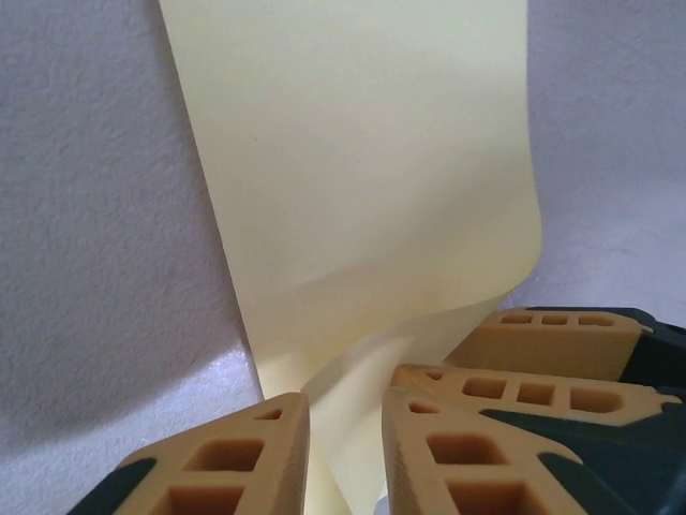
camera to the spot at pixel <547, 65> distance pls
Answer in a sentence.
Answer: The spot at pixel <547, 65> sits about 5.7 inches away.
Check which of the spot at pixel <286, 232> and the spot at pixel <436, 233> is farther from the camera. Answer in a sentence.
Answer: The spot at pixel <436, 233> sits farther back.
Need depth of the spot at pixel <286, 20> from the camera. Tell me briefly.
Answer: Maybe 3.6 inches.
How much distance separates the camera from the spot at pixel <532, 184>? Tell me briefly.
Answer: About 6.3 inches.
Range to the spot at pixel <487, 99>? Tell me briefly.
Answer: About 5.3 inches from the camera.
